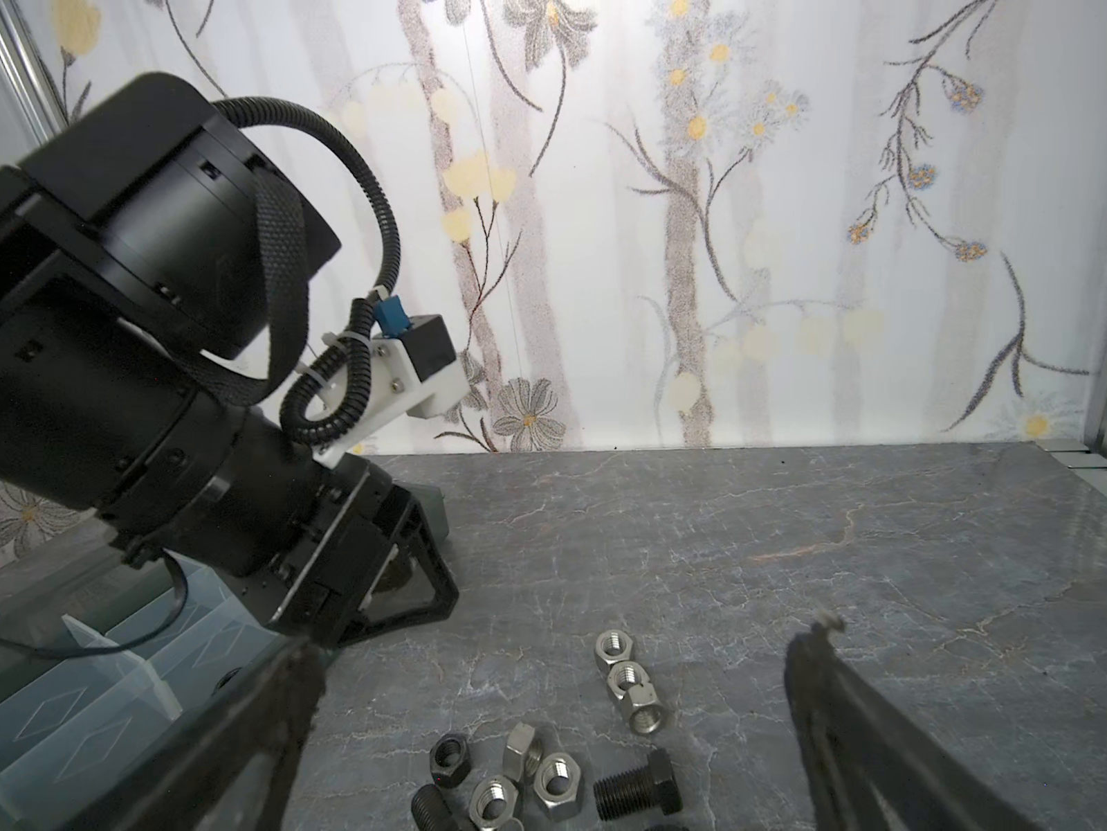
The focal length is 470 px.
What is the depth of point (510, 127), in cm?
50.9
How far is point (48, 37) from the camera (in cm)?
59.6
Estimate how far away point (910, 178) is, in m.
0.44
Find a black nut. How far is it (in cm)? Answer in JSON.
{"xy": [449, 757], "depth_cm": 27.7}
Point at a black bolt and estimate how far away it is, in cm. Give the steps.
Location: (643, 789)
Opposite edges: (596, 802), (674, 778)
Apparent size = √((674 - 596)² + (802 - 778)²) = 82 px
True size ≈ 4.1 cm
Depth = focal length × true size / apparent size = 470 × 4.1 / 82 = 23.5 cm
